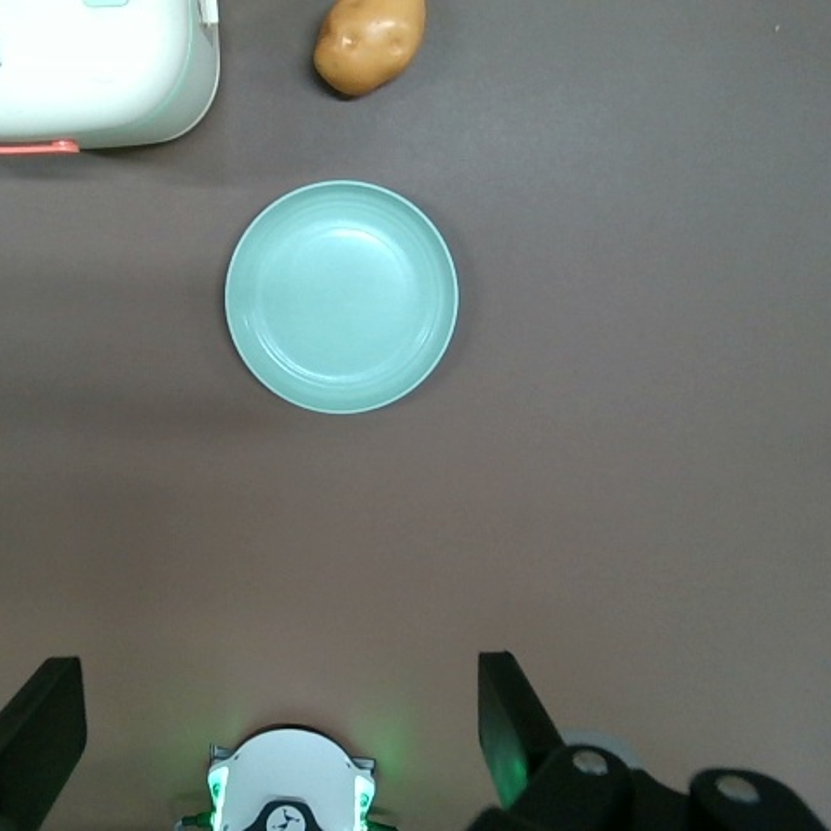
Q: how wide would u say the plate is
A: 200mm or so.
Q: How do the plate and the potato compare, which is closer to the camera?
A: It looks like the potato is nearer.
